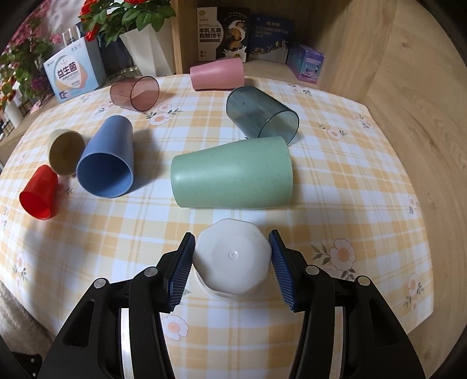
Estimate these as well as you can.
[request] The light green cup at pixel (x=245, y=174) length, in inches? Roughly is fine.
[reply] 4 inches.
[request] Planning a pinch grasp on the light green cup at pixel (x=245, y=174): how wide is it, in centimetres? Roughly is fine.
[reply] Roughly 6 centimetres.
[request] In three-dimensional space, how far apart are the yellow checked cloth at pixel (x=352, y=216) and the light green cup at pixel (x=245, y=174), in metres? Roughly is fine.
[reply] They're about 0.16 metres apart.
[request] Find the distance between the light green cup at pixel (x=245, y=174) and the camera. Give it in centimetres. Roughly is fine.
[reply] About 15 centimetres.
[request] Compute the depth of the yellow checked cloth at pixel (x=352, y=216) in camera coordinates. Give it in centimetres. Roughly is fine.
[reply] Around 20 centimetres.
